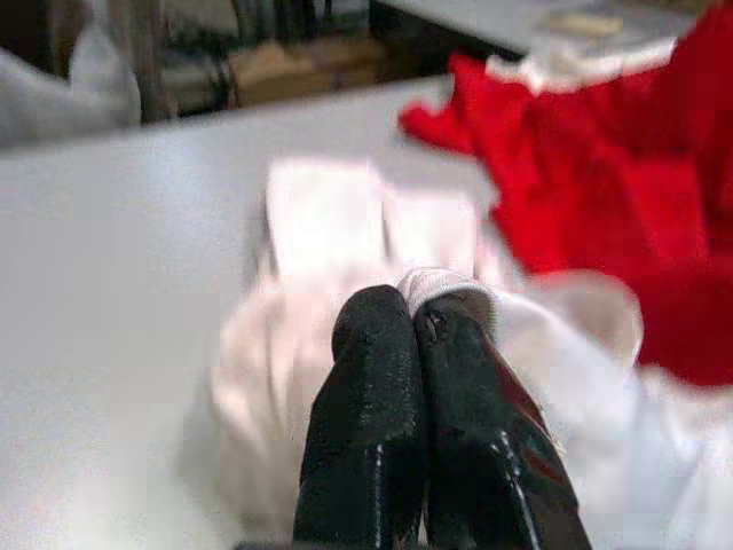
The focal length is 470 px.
| lens-to-white garment at (322, 219) distance | 0.30 m |
